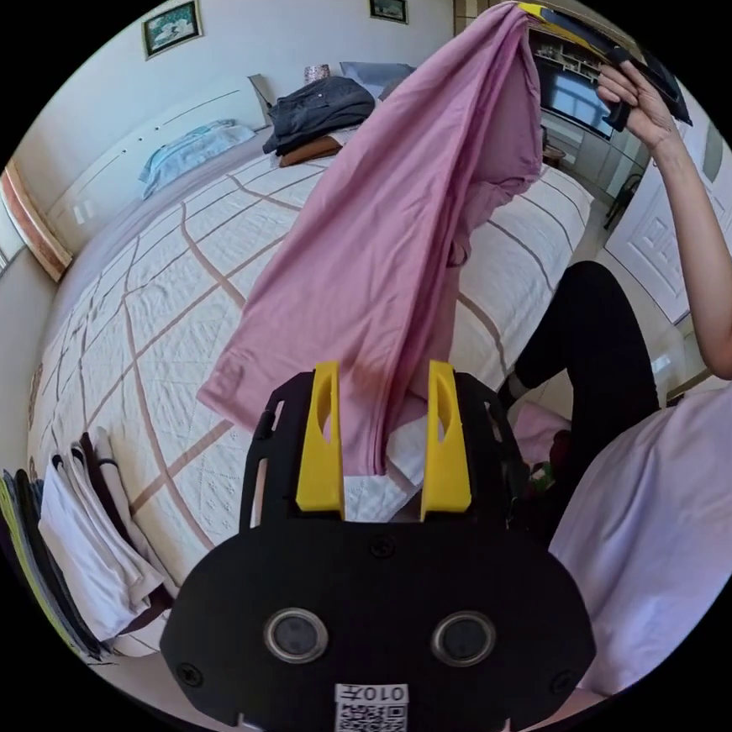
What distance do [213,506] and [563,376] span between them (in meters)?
1.25

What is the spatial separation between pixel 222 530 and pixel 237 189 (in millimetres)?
796

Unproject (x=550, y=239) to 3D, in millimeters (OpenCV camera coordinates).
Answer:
(360, -248, 334)

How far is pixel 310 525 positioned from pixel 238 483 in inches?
7.69

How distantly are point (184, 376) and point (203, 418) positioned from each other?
0.07 meters

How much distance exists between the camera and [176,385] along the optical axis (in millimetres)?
239

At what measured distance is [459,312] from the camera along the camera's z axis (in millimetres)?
256

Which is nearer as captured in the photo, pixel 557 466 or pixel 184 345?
pixel 184 345

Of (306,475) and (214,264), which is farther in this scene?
(214,264)

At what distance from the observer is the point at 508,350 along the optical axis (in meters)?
0.28

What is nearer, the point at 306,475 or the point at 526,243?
the point at 306,475

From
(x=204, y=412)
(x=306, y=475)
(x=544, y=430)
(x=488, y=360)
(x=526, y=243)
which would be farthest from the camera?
(x=544, y=430)

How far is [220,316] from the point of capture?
0.28 meters

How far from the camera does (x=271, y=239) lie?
0.34 m

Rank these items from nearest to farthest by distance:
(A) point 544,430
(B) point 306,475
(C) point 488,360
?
(B) point 306,475
(C) point 488,360
(A) point 544,430

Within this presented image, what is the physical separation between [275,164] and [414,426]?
863 millimetres

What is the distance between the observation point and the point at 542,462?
368 mm

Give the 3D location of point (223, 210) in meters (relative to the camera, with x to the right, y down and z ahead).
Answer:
(-0.361, -0.387, 0.449)

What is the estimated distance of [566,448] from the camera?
0.35 meters

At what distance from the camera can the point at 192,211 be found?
1.630 feet

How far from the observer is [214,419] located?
0.716 ft

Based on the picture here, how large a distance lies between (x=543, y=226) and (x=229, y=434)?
0.62 m

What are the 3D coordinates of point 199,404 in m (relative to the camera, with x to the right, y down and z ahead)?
(-0.189, 0.043, 0.226)
